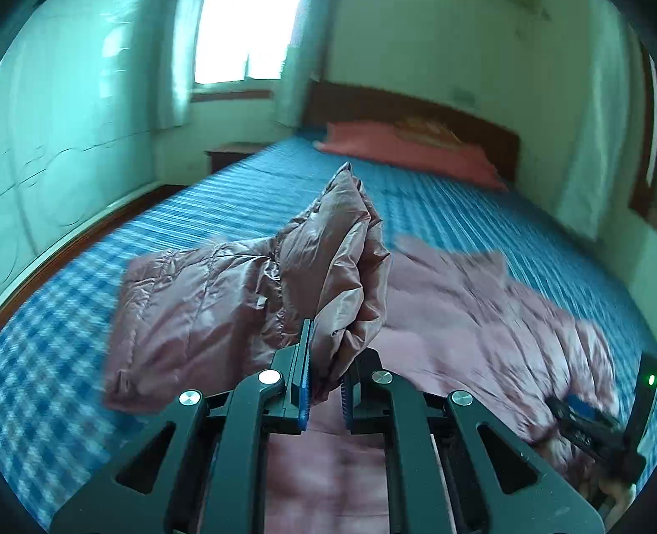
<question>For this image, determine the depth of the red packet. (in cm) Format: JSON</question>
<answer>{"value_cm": null}</answer>
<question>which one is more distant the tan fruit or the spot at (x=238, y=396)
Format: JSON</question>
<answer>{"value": null}</answer>
<question>Report the point-to-point distance between the spot at (x=380, y=107) and the nightstand at (x=231, y=157). (in cm) Format: JSON</question>
<answer>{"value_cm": 102.3}</answer>
<question>The spot at (x=350, y=378) further away than the spot at (x=522, y=278)? Format: JSON</question>
<answer>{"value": false}</answer>
<question>Work out how far the spot at (x=182, y=133) is from the camera's viewpoint. (in cm) Format: JSON</question>
<answer>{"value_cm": 174.4}</answer>
